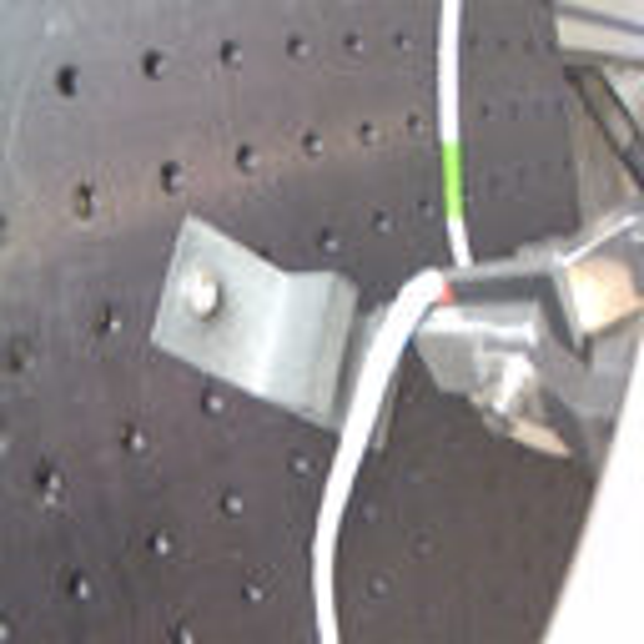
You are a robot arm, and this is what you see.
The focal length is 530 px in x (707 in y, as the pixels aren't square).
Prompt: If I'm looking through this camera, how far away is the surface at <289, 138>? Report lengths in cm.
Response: 16.1 cm

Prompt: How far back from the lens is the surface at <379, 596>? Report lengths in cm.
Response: 18.9 cm

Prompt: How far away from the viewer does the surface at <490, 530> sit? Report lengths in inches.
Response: 9.0 in

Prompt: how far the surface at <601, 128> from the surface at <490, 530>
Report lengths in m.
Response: 0.408 m

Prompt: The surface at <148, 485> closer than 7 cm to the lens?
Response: No

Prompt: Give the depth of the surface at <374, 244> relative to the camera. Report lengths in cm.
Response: 18.3 cm

